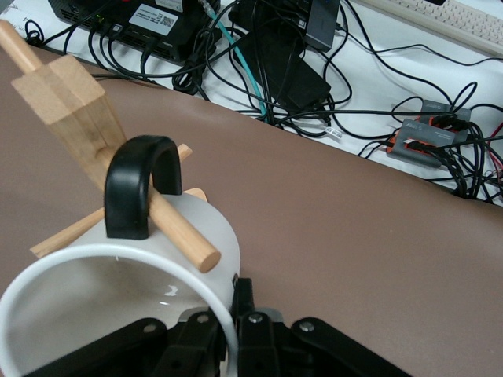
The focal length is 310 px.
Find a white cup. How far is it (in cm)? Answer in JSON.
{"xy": [100, 284], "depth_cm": 16.5}
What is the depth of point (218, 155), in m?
0.49
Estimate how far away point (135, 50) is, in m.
0.56
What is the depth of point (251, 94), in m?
0.51
